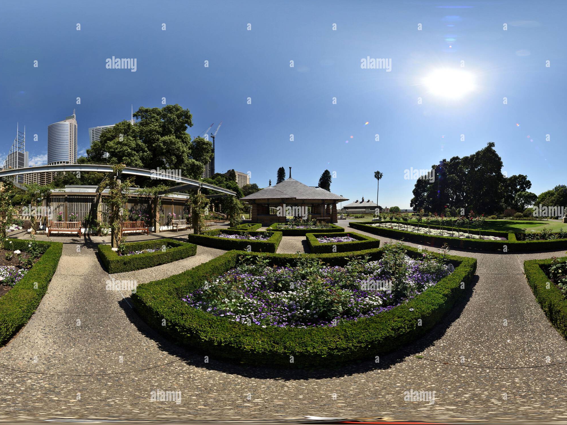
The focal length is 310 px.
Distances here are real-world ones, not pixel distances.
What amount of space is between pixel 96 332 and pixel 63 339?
588mm

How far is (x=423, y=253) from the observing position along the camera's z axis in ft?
39.4

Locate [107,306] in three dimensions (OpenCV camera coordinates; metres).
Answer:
(-4.57, 2.45, 8.27)

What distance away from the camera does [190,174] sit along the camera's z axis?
40.6 metres

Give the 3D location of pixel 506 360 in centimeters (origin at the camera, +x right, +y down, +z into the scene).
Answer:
(407, 270, 553)

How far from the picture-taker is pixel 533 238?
19.4 meters

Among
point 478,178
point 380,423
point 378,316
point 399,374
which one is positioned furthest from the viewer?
point 478,178

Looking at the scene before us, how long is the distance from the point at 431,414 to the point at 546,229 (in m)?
27.8

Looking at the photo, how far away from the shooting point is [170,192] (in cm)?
2535

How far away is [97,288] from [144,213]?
14.8 metres

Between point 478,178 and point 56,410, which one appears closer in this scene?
point 56,410

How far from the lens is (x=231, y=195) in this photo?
1081 inches

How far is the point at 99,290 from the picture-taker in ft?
31.2

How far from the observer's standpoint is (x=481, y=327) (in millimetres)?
6884

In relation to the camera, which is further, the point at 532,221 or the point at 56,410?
the point at 532,221

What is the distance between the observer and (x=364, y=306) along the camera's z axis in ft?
23.8

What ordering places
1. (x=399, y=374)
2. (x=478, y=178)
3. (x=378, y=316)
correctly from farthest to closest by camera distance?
1. (x=478, y=178)
2. (x=378, y=316)
3. (x=399, y=374)

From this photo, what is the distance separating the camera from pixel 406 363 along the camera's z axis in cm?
539

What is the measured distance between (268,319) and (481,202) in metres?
33.8

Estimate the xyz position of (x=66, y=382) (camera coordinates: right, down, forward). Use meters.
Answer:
(-3.43, 2.70, 5.04)

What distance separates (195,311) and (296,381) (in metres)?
2.56

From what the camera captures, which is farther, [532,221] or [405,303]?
[532,221]

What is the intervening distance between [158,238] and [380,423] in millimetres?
17474
